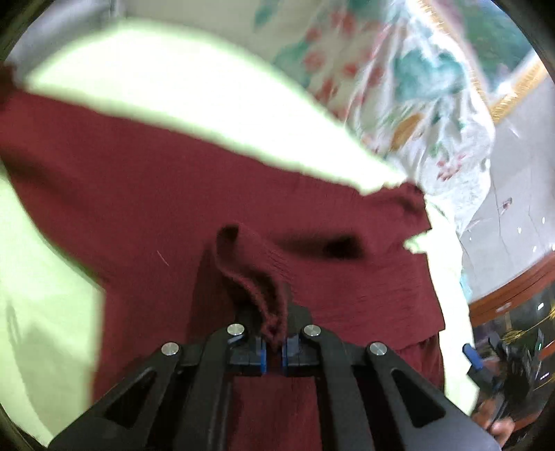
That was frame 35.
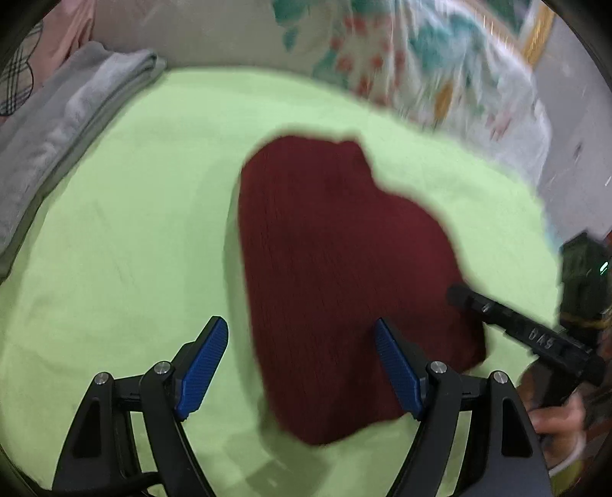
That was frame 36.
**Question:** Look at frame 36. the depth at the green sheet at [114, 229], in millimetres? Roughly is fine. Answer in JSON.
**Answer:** {"estimate_mm": 172}

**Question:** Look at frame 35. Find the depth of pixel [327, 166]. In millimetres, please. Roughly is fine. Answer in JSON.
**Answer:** {"estimate_mm": 293}

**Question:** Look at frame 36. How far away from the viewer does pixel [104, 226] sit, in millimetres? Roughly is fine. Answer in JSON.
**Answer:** {"estimate_mm": 170}

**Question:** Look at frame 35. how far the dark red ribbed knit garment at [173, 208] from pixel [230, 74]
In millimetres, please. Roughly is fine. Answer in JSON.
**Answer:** {"estimate_mm": 223}

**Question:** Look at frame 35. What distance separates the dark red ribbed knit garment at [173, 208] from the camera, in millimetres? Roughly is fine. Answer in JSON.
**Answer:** {"estimate_mm": 139}

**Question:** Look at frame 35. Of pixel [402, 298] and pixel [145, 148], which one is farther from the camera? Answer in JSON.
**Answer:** {"estimate": "pixel [402, 298]"}

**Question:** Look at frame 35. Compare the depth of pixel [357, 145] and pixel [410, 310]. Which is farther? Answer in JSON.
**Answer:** {"estimate": "pixel [357, 145]"}

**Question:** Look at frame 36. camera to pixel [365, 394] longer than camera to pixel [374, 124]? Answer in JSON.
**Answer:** {"estimate": false}

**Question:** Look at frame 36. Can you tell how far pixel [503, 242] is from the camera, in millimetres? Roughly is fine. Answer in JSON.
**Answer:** {"estimate_mm": 335}

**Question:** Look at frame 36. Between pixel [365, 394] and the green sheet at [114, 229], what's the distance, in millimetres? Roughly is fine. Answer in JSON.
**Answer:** {"estimate_mm": 246}

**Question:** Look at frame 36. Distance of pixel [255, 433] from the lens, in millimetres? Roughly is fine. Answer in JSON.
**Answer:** {"estimate_mm": 127}

